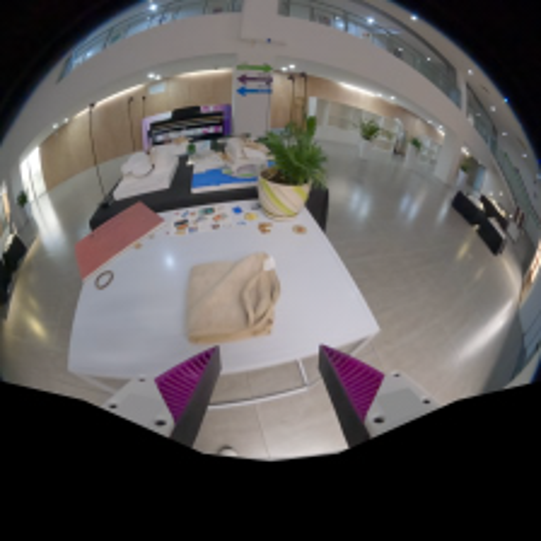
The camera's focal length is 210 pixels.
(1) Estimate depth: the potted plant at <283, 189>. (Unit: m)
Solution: Roughly 0.606 m.
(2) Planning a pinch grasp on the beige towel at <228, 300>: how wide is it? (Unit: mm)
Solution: It measures about 206 mm.
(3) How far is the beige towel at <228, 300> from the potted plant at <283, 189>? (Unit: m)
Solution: 0.368 m or so.
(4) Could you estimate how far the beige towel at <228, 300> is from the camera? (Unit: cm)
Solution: Close to 45.9 cm.
